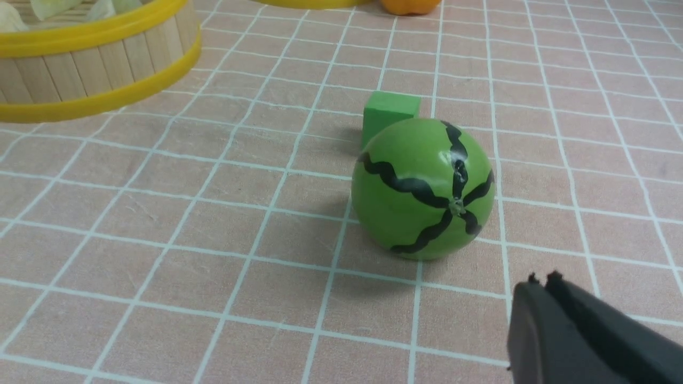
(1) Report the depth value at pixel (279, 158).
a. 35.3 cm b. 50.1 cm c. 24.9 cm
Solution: a
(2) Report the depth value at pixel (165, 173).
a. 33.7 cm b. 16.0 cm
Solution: a
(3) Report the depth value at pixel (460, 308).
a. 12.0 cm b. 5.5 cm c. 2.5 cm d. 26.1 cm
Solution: d
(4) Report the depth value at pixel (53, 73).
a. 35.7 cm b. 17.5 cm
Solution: a
